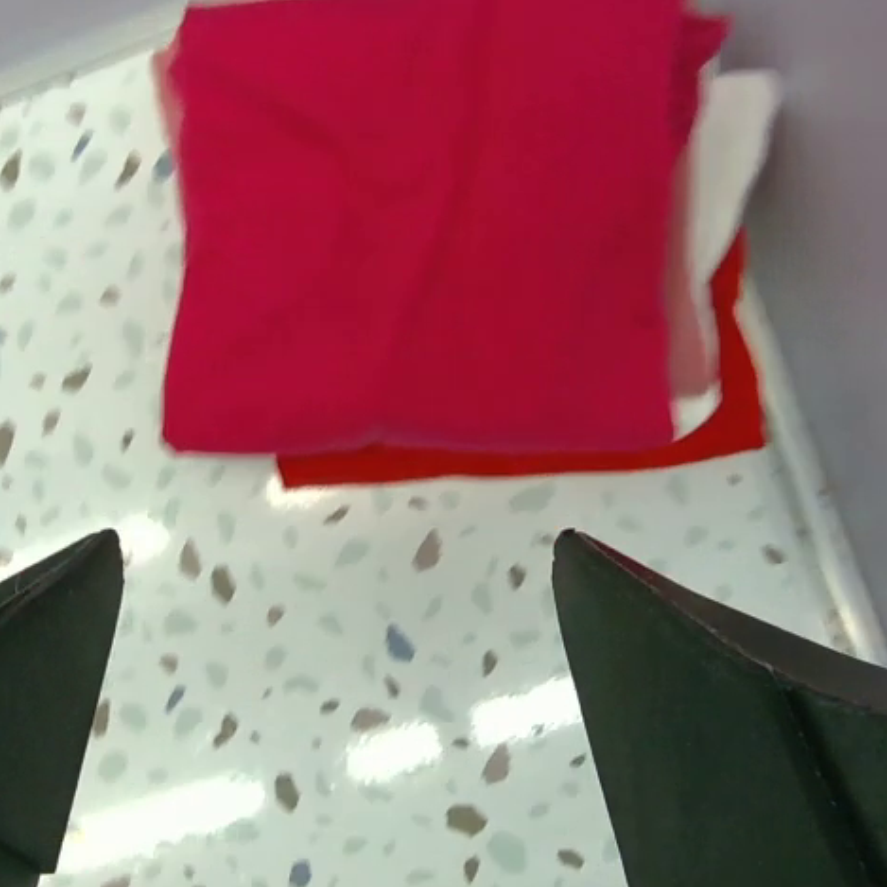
Relative to where the hand is now, is the red cloth at <426, 180> left or right?
Answer:
Right.
Is the red cloth at <426, 180> beyond where the jaws end up after a 10cm advance along their pointing direction? (yes/no)
Answer:
Yes.
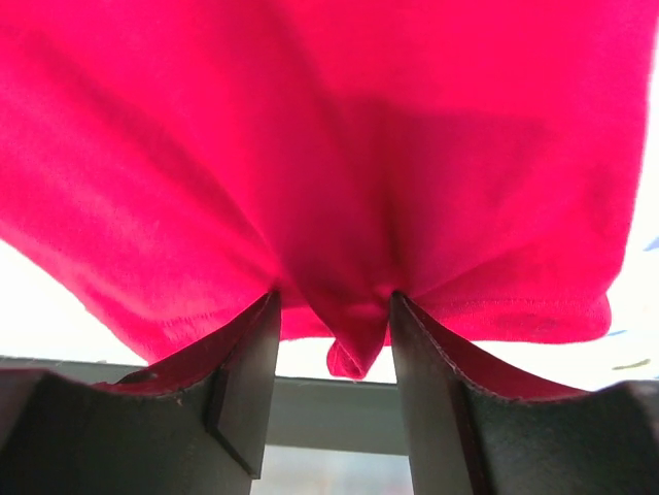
Relative to where the hand is now, is the red cloth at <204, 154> left or right?
Answer:
Left.
